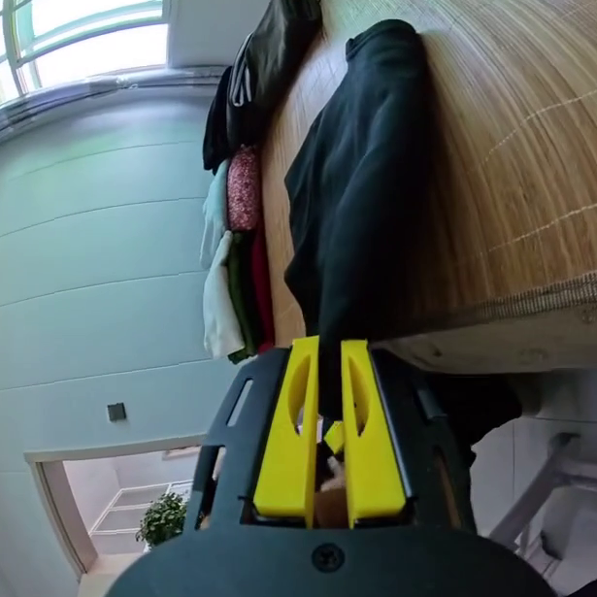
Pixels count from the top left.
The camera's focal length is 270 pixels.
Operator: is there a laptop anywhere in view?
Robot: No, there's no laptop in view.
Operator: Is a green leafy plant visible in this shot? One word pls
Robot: Yes
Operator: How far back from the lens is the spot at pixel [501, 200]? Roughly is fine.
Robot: 15 centimeters
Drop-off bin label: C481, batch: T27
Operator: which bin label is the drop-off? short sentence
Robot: The drop-off bin label is C481.
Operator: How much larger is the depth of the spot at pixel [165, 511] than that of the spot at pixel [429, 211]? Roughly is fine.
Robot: 160 centimeters
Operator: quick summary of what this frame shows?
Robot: A gripper with yellow fingers is at a dark garment on a tan woven surface, with a row of other fabric items along the far edge and a pale wall, a window and a doorway beyond.
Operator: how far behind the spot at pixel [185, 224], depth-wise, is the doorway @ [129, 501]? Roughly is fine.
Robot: 111 centimeters
